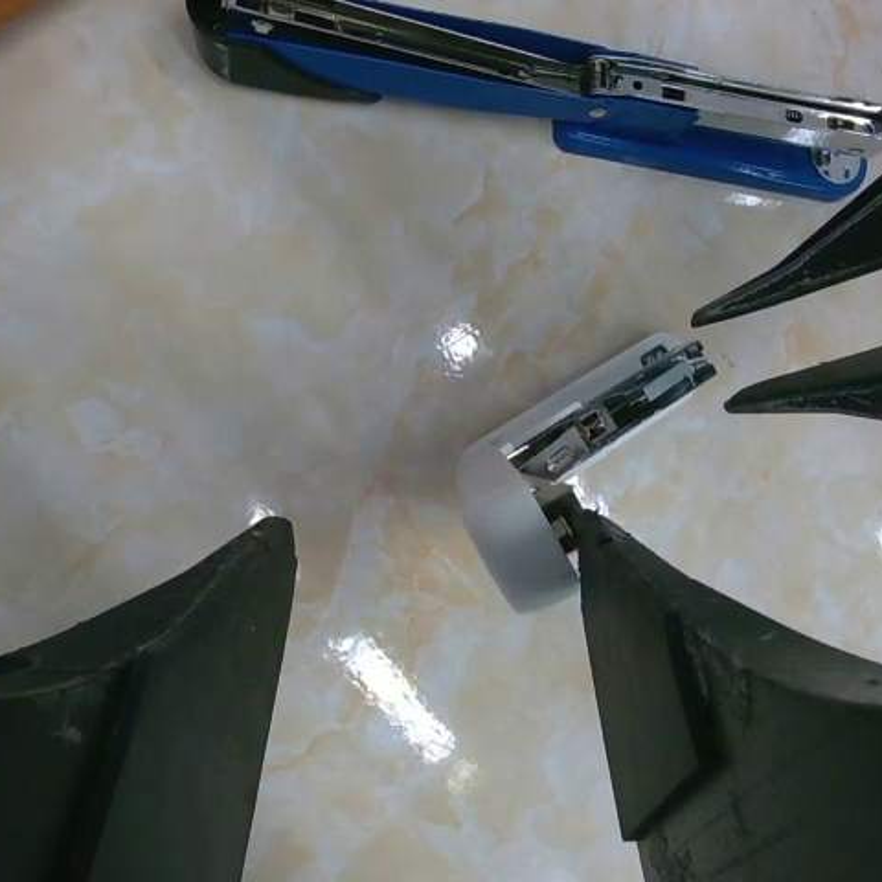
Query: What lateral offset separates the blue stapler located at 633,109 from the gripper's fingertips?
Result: 2.9in right.
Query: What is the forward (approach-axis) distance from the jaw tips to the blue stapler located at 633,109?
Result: About 7.3in.
